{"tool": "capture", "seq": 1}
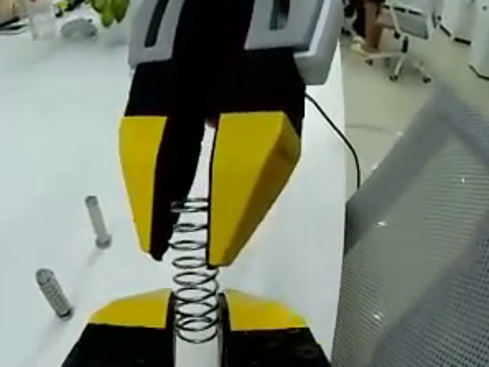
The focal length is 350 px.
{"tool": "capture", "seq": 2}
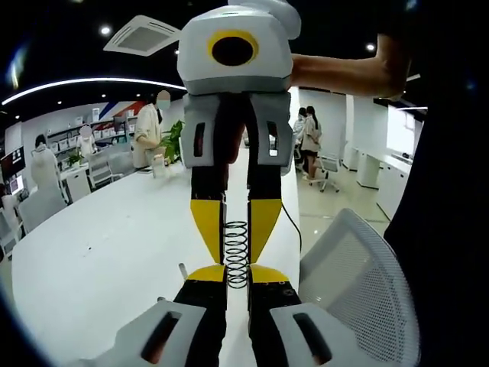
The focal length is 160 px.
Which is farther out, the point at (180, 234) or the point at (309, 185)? point at (309, 185)
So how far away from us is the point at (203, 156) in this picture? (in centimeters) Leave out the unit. 10.4
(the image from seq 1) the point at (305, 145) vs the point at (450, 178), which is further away point at (305, 145)
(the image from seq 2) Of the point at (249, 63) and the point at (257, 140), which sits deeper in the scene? point at (257, 140)
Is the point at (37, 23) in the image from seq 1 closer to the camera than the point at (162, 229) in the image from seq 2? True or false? false
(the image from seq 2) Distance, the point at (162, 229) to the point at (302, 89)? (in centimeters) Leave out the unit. 583.6
